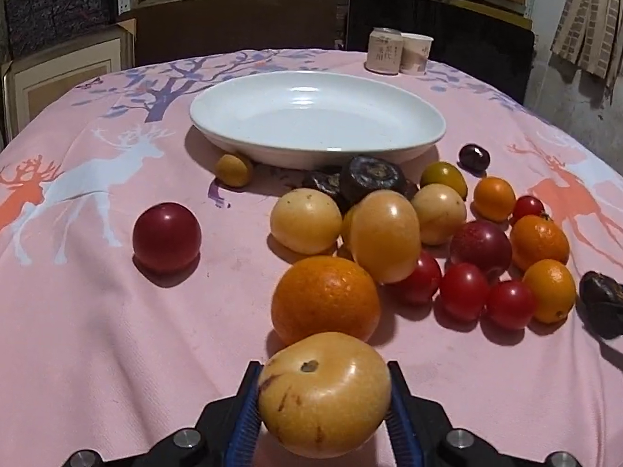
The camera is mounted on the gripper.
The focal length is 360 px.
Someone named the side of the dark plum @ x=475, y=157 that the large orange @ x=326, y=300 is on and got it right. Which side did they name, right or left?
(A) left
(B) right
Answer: (A) left
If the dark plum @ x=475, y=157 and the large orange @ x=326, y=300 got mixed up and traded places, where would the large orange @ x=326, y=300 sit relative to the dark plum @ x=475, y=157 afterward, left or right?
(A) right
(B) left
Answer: (A) right
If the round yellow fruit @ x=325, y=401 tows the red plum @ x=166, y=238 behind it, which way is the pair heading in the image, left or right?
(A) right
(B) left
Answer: (A) right
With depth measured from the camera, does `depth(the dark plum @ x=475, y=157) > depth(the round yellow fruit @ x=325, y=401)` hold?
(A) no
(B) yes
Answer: (B) yes
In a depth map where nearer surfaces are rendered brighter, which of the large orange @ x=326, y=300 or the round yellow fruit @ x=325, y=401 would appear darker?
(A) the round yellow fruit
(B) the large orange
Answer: (B) the large orange
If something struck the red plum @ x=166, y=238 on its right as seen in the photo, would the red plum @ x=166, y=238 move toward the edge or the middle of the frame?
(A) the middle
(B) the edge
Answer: (B) the edge
